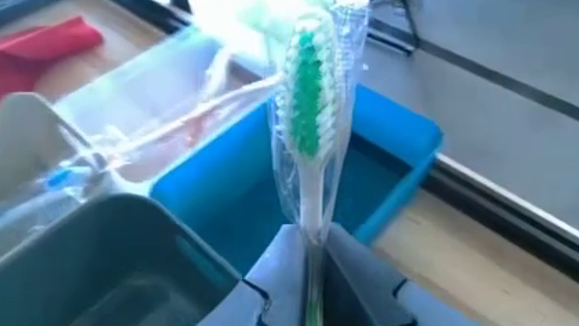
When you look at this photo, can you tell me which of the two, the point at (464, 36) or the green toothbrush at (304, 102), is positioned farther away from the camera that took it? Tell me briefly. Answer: That's the point at (464, 36).
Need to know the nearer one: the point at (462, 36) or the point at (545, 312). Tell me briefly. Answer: The point at (545, 312) sits closer.
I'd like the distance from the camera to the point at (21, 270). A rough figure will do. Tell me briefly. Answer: 248 millimetres or so.
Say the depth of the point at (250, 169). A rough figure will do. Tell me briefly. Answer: The camera is 366 millimetres from the point at (250, 169).
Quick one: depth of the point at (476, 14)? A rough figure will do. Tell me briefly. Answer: I'd estimate 2150 millimetres.
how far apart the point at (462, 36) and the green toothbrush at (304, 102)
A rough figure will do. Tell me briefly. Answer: Roughly 2178 millimetres in a straight line.
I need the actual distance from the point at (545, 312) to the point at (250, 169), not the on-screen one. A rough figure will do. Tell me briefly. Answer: Best guess: 233 millimetres.
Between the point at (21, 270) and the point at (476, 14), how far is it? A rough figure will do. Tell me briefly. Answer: About 2305 millimetres, straight-line.
